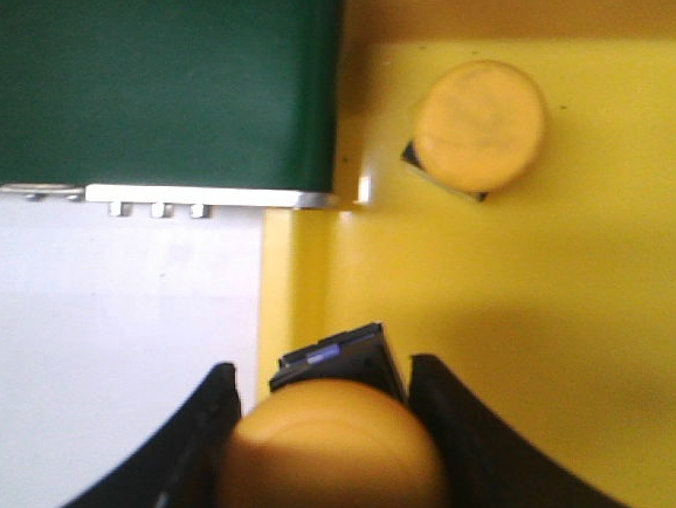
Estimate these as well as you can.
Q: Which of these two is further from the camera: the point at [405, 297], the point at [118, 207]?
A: The point at [405, 297], I'd say.
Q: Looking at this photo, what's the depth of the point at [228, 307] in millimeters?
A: The camera is 258 mm from the point at [228, 307].
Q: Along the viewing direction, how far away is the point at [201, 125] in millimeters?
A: Roughly 182 mm from the viewpoint.
